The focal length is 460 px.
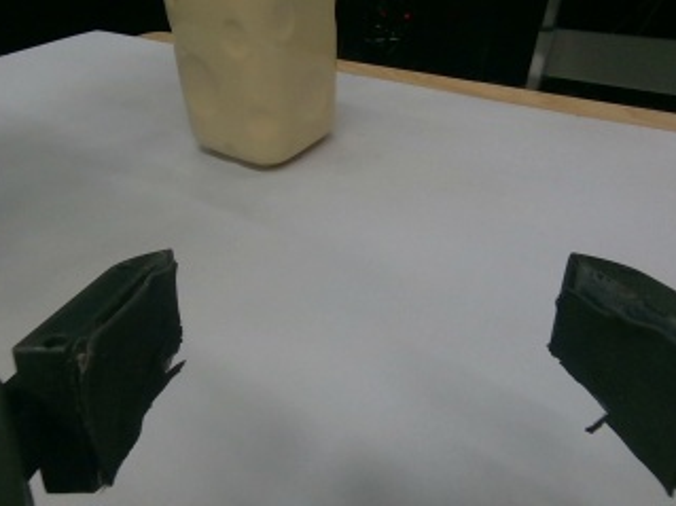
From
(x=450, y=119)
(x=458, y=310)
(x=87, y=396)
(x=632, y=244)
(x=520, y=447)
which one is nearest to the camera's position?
(x=87, y=396)

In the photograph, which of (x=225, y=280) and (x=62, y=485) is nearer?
(x=62, y=485)

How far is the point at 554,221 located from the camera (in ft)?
0.830

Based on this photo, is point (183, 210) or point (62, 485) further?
point (183, 210)

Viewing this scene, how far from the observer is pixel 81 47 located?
1.779 ft

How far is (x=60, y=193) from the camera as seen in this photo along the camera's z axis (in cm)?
28.0

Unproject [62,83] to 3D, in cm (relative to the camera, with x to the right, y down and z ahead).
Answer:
(-27.2, -16.7, 44.0)

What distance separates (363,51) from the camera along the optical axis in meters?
1.653

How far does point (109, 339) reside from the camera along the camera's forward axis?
0.066 m

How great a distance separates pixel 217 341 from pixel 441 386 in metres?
0.091

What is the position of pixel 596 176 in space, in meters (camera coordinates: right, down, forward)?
(0.159, -0.047, 0.290)

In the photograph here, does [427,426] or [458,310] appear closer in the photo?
[427,426]

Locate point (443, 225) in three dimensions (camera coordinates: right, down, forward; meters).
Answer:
(0.057, -0.015, 0.252)

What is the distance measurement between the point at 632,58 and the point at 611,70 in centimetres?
6.2

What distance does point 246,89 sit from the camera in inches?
10.28

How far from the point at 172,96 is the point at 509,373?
368 millimetres

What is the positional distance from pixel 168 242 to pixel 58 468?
18.7 cm

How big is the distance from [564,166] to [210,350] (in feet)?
0.814

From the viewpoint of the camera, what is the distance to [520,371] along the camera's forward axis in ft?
0.582

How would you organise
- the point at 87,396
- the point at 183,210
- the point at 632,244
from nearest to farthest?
the point at 87,396 → the point at 632,244 → the point at 183,210

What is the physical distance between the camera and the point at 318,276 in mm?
220

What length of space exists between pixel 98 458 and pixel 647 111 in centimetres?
49.3

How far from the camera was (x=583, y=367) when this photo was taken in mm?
87
